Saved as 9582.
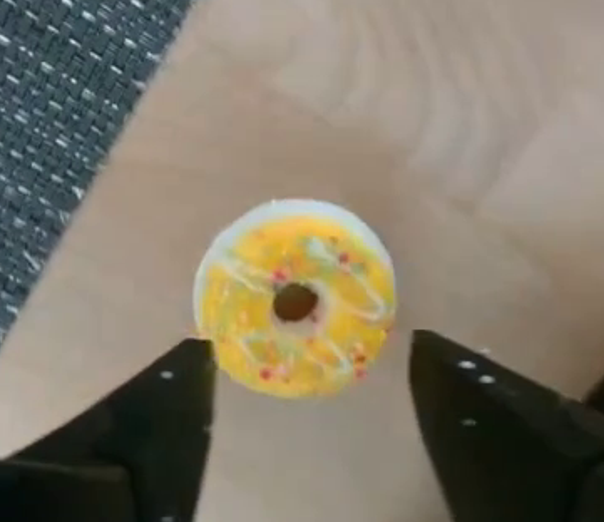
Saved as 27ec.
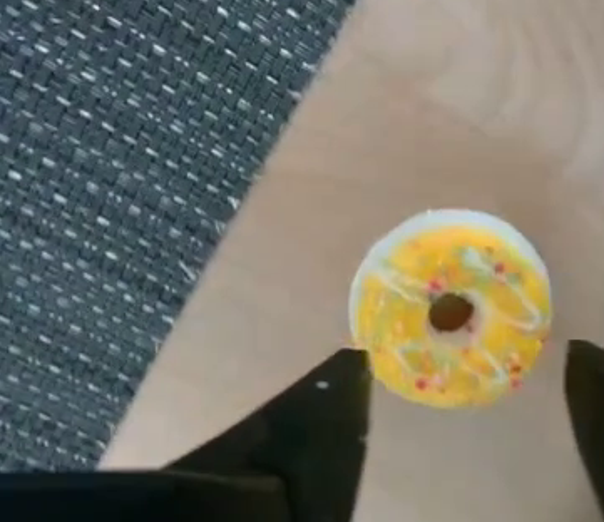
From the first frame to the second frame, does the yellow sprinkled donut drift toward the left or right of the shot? right
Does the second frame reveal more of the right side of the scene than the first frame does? no
